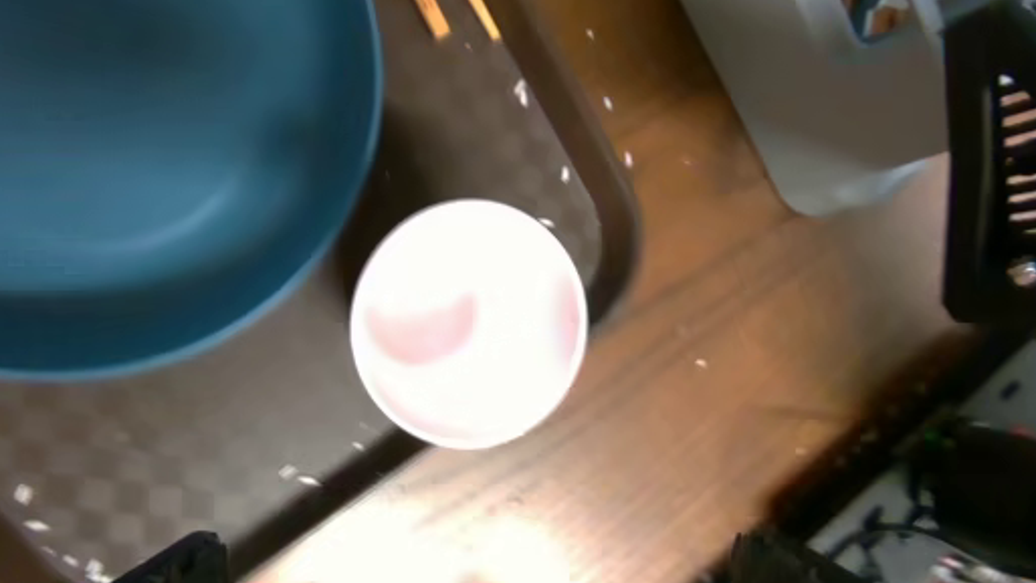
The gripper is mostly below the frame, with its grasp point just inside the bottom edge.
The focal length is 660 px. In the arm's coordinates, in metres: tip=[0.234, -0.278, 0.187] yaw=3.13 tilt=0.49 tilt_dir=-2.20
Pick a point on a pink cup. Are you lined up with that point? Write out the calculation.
Pink cup: at (469, 313)
Where the gripper would land: (341, 385)
Gap right in the picture ≈ 0.041 m
Gap up in the picture ≈ 0.032 m
Picture right, in the arm's axes = (cos(yaw), sin(yaw)) = (cos(3.13), sin(3.13)) = (-1.000, 0.012)
Picture up, in the arm's axes = (-sin(yaw), cos(yaw)) = (-0.012, -1.000)
Move = gap right * picture right + gap up * picture up = 0.041 * (-1.000, 0.012) + 0.032 * (-0.012, -1.000) = (-0.041, -0.032) m
New position = tip + move = (0.234, -0.278) + (-0.041, -0.032) = (0.193, -0.310) m
Distance to move = sqrt((-0.041)^2 + (-0.032)^2) = 0.052 m
Lined up (within 0.02 m)? 0.052 >= 0.02, so no
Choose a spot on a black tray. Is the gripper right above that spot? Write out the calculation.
Black tray: at (61, 473)
Where the gripper would land: (341, 385)
Gap right in the picture ≈ -0.107 m
Gap up in the picture ≈ -0.030 m
Picture right, in the arm's axes = (cos(yaw), sin(yaw)) = (cos(3.13), sin(3.13)) = (-1.000, 0.012)
Picture up, in the arm's axes = (-sin(yaw), cos(yaw)) = (-0.012, -1.000)
Move = gap right * picture right + gap up * picture up = -0.107 * (-1.000, 0.012) + (-0.030) * (-0.012, -1.000) = (0.107, 0.029) m
New position = tip + move = (0.234, -0.278) + (0.107, 0.029) = (0.341, -0.249) m
Distance to move = sqrt(0.107^2 + 0.029^2) = 0.111 m
Lined up (within 0.02 m)? 0.111 >= 0.02, so no
